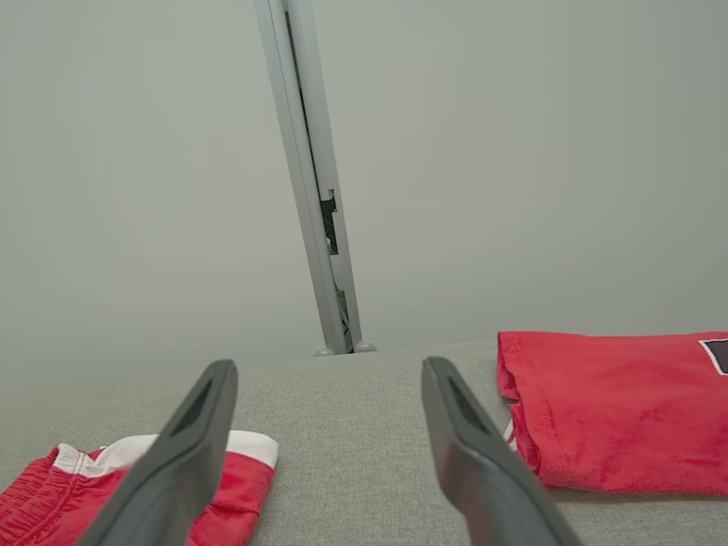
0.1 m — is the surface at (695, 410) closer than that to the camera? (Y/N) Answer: N
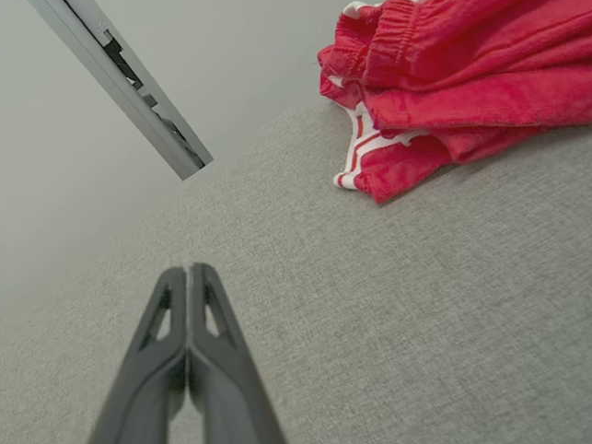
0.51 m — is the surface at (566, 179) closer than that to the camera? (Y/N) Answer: Y
